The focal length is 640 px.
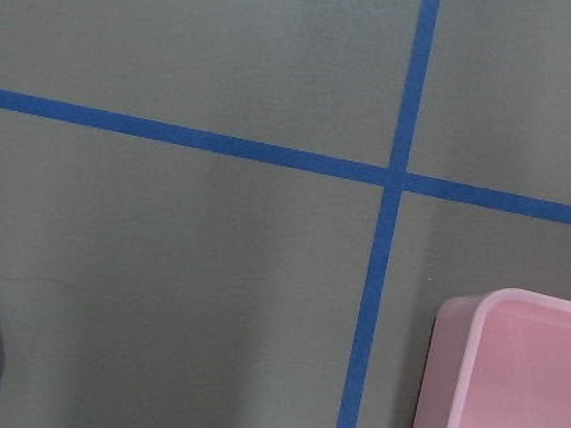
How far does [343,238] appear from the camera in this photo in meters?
0.344

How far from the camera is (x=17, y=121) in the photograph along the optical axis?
0.353 m

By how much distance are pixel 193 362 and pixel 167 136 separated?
0.122 m

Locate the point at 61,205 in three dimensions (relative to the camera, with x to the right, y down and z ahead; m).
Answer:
(-0.120, -0.005, 0.350)

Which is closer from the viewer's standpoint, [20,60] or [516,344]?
[516,344]

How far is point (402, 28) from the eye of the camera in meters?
0.351

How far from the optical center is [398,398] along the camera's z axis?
337 millimetres

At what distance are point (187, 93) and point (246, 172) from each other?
0.054 m

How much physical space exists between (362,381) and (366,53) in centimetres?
17.8

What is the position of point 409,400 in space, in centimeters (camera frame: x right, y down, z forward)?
(6.5, 9.8, 33.7)

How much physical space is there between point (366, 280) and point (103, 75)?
0.596 feet

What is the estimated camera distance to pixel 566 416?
0.328 metres

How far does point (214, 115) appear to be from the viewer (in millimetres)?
350

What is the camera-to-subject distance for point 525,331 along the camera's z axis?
333 millimetres

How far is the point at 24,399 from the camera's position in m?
0.345

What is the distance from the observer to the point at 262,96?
350mm

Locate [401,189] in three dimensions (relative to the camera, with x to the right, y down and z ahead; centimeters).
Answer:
(6.3, -1.4, 34.5)

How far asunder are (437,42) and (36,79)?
0.724ft

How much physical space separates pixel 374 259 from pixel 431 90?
0.321ft

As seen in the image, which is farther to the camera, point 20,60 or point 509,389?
point 20,60
